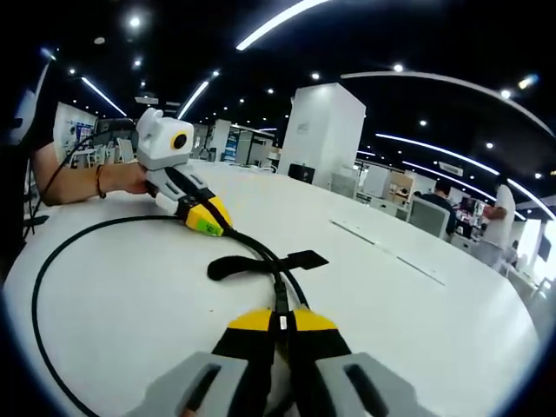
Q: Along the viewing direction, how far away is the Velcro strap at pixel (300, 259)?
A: 21.3 centimeters from the camera.
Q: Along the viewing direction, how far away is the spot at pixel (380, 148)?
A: 498.6 centimeters from the camera.
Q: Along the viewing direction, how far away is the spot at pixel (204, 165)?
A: 100.3 centimeters from the camera.
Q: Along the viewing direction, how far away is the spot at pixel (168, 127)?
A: 17.2 centimeters from the camera.
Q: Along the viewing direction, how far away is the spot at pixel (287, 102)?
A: 401.0 centimeters from the camera.
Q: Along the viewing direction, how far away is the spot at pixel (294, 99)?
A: 300.6 centimeters from the camera.
